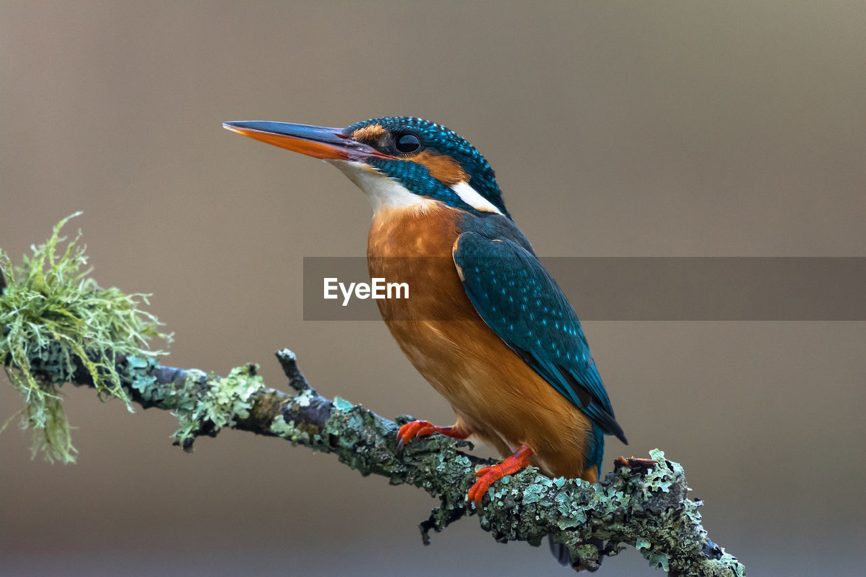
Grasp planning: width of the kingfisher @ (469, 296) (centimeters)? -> approx. 4.7 centimeters
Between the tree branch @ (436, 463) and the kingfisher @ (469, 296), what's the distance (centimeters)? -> approx. 4.8 centimeters
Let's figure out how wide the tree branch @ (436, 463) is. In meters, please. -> approx. 0.029 meters
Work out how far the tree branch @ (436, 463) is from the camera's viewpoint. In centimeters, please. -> approx. 29.7 centimeters
